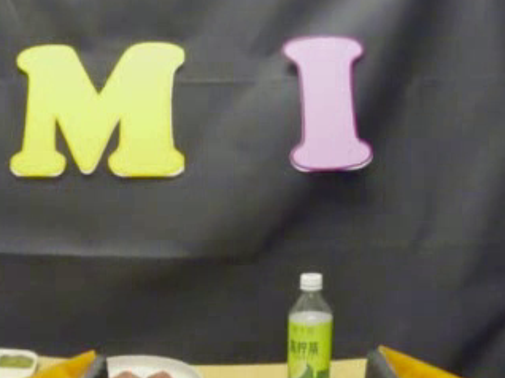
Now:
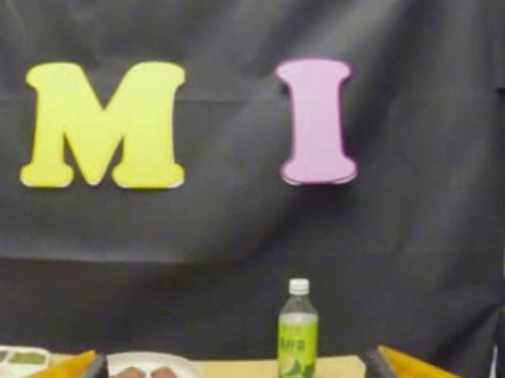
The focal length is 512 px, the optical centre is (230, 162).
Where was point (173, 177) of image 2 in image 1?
[173, 164]
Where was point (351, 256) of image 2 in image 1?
[367, 249]
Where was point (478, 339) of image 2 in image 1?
[504, 337]
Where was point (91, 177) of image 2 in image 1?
[85, 165]
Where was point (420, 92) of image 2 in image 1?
[437, 73]
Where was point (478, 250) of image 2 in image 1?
[503, 241]
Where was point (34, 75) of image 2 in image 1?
[25, 59]
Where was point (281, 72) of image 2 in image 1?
[289, 51]
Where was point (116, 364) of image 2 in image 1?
[114, 367]
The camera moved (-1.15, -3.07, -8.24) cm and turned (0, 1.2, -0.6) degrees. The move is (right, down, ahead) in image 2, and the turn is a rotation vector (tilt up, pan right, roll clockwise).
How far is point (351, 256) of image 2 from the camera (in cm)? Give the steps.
In image 1: (367, 249)
Lens distortion: too large to triangulate
Depth ≈ 105.9 cm
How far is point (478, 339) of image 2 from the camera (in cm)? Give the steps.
In image 1: (504, 337)
Lens distortion: too large to triangulate
Depth ≈ 103.4 cm
